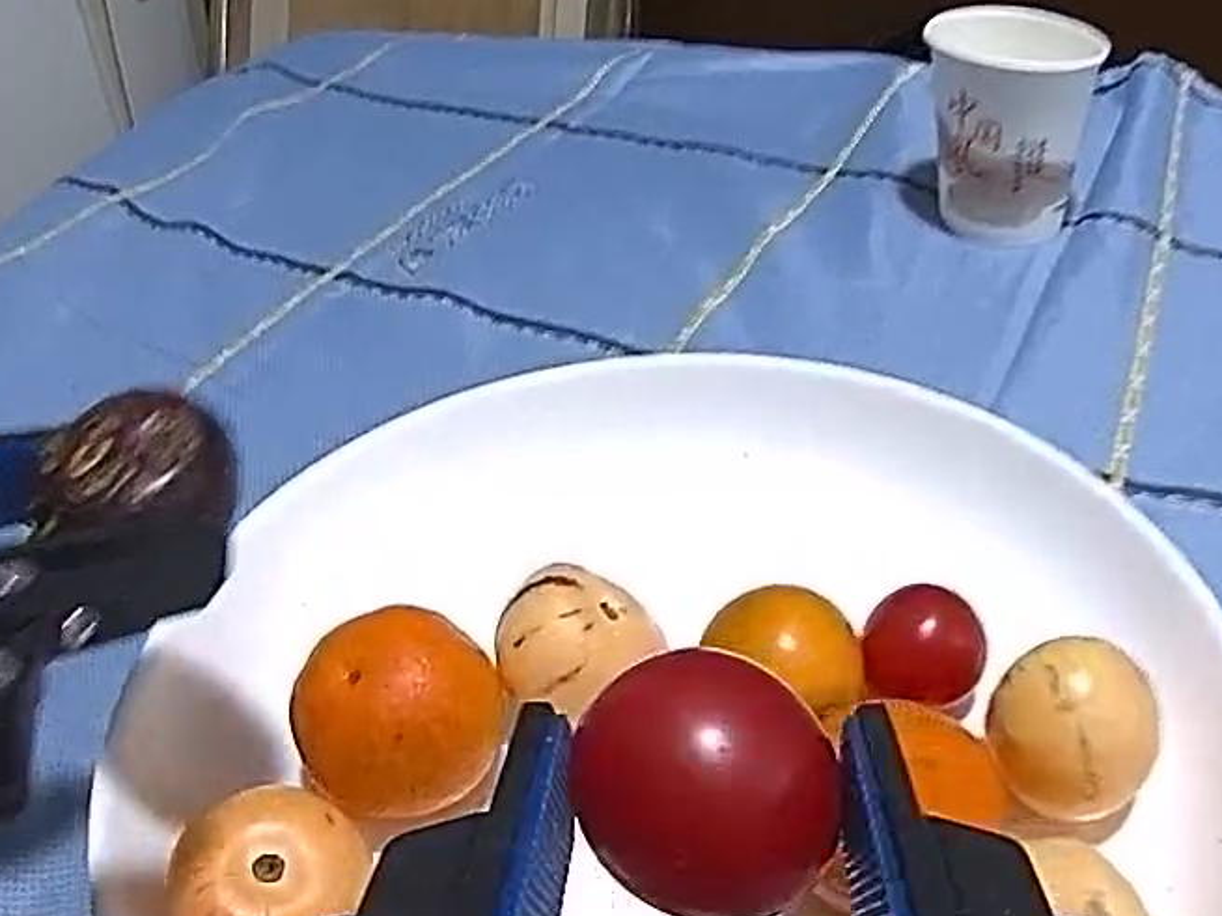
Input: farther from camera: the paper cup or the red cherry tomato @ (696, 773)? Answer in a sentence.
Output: The paper cup is farther.
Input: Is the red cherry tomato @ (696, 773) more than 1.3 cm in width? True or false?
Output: true
